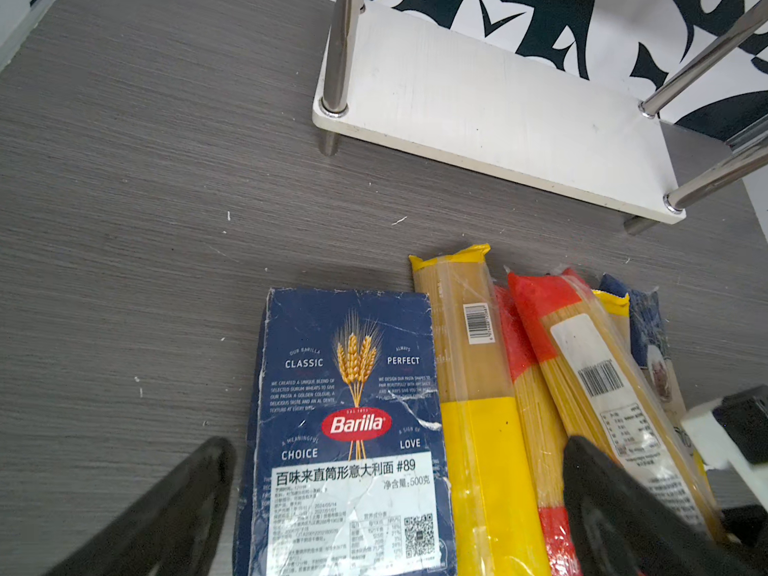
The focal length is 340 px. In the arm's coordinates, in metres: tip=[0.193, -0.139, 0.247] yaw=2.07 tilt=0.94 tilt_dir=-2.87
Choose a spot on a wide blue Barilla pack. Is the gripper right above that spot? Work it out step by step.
Wide blue Barilla pack: pixel (350, 420)
Spot straight below the gripper: (321, 445)
Error right in the picture ~ 0.020 m
Error up in the picture ~ 0.015 m
Picture right, in the arm's axes = (cos(yaw), sin(yaw)) = (cos(2.07), sin(2.07)) = (-0.479, 0.878)
Picture up, in the arm's axes = (-sin(yaw), cos(yaw)) = (-0.878, -0.479)
Move = error right * picture right + error up * picture up = 0.020 * (-0.479, 0.878) + 0.015 * (-0.878, -0.479) = (-0.023, 0.010) m
New position = tip + move = (0.193, -0.139) + (-0.023, 0.010) = (0.170, -0.129) m
Distance to move = sqrt((-0.023)**2 + 0.010**2) = 0.025 m
Lined up (within 0.02 m)? 0.025 >= 0.02, so no
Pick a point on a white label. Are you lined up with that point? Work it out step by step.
White label: pixel (590, 363)
Spot straight below the gripper: (321, 445)
Error right in the picture ~ 0.217 m
Error up in the picture ~ 0.057 m
Picture right, in the arm's axes = (cos(yaw), sin(yaw)) = (cos(2.07), sin(2.07)) = (-0.479, 0.878)
Picture up, in the arm's axes = (-sin(yaw), cos(yaw)) = (-0.878, -0.479)
Move = error right * picture right + error up * picture up = 0.217 * (-0.479, 0.878) + 0.057 * (-0.878, -0.479) = (-0.154, 0.163) m
New position = tip + move = (0.193, -0.139) + (-0.154, 0.163) = (0.039, 0.024) m
Distance to move = sqrt((-0.154)**2 + 0.163**2) = 0.224 m
Lined up (within 0.02 m)? 0.224 >= 0.02, so no
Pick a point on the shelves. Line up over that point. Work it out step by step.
Shelves: pixel (499, 108)
Spot straight below the gripper: (321, 445)
Error right in the picture ~ 0.198 m
Error up in the picture ~ 0.365 m
Picture right, in the arm's axes = (cos(yaw), sin(yaw)) = (cos(2.07), sin(2.07)) = (-0.479, 0.878)
Picture up, in the arm's axes = (-sin(yaw), cos(yaw)) = (-0.878, -0.479)
Move = error right * picture right + error up * picture up = 0.198 * (-0.479, 0.878) + 0.365 * (-0.878, -0.479) = (-0.415, -0.001) m
New position = tip + move = (0.193, -0.139) + (-0.415, -0.001) = (-0.222, -0.140) m
Distance to move = sqrt((-0.415)**2 + (-0.001)**2) = 0.415 m
Lined up already (within 0.02 m)? 0.415 >= 0.02, so no
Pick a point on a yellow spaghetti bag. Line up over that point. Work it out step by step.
Yellow spaghetti bag: pixel (479, 395)
Spot straight below the gripper: (321, 445)
Error right in the picture ~ 0.137 m
Error up in the picture ~ 0.037 m
Picture right, in the arm's axes = (cos(yaw), sin(yaw)) = (cos(2.07), sin(2.07)) = (-0.479, 0.878)
Picture up, in the arm's axes = (-sin(yaw), cos(yaw)) = (-0.878, -0.479)
Move = error right * picture right + error up * picture up = 0.137 * (-0.479, 0.878) + 0.037 * (-0.878, -0.479) = (-0.098, 0.103) m
New position = tip + move = (0.193, -0.139) + (-0.098, 0.103) = (0.095, -0.036) m
Distance to move = sqrt((-0.098)**2 + 0.103**2) = 0.142 m
Lined up already (within 0.02 m)? 0.142 >= 0.02, so no
